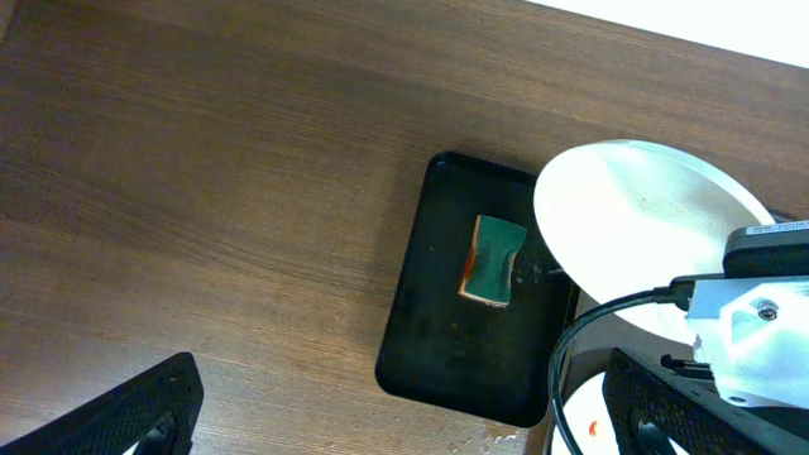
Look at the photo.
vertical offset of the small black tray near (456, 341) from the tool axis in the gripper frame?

Down by 25.2 cm

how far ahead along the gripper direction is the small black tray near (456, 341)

29.5 cm

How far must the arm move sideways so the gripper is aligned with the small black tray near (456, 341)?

Right by 5.8 cm

